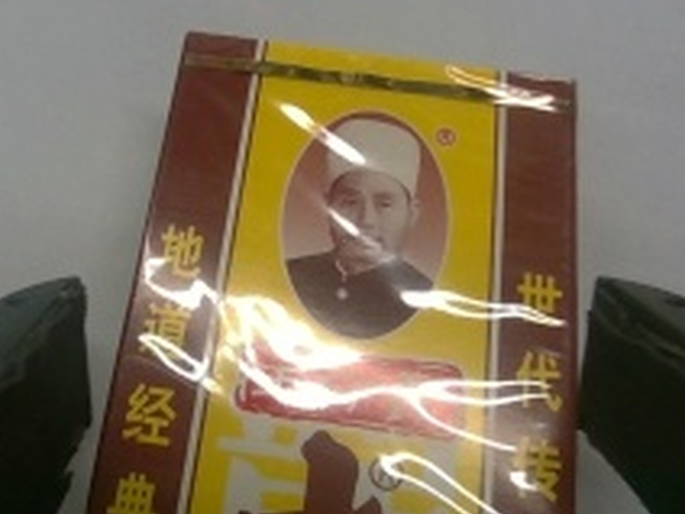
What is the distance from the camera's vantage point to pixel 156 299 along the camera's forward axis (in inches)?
3.20

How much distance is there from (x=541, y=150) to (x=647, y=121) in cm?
6.3

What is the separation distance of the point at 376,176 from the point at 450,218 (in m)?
0.011

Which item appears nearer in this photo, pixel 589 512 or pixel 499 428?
pixel 499 428

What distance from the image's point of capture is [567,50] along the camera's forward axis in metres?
0.146

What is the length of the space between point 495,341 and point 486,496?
0.067 feet

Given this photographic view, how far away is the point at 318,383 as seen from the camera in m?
0.081

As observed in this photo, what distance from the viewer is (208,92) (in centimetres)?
9.1

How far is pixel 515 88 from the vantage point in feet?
0.315

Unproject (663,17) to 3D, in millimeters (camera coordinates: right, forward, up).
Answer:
(67, 156, 50)

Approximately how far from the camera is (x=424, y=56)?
141 millimetres

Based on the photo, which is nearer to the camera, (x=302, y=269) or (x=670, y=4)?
(x=302, y=269)

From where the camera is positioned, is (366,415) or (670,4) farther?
(670,4)

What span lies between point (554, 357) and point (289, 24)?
87mm

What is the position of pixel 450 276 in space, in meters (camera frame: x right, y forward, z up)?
(0.013, 0.087, -0.002)

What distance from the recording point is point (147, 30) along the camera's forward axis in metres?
0.135

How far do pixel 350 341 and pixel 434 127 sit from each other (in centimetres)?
3.0

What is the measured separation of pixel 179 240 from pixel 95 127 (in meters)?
0.055

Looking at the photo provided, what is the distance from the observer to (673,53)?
0.502ft

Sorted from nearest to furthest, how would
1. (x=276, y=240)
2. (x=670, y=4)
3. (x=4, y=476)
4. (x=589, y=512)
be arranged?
(x=4, y=476), (x=276, y=240), (x=589, y=512), (x=670, y=4)

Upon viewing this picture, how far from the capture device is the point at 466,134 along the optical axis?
0.306 feet

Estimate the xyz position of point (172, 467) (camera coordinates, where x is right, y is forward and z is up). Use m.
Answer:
(-0.022, 0.089, -0.027)

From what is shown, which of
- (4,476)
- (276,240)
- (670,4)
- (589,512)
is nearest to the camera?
(4,476)
